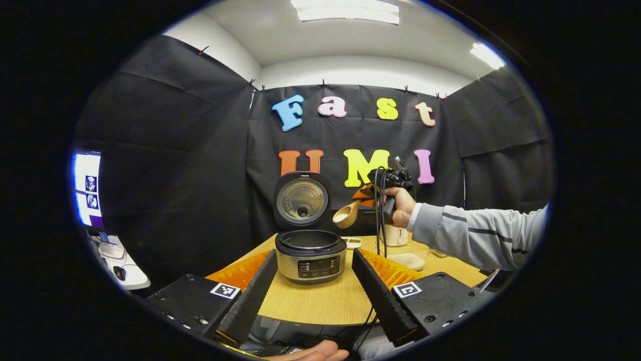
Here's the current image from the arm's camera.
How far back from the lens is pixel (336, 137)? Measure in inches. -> I'd estimate 44.7 inches.
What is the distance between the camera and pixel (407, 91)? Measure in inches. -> 44.1 inches or so.
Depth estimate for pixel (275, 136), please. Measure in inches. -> Pixel (275, 136) sits about 44.9 inches away.
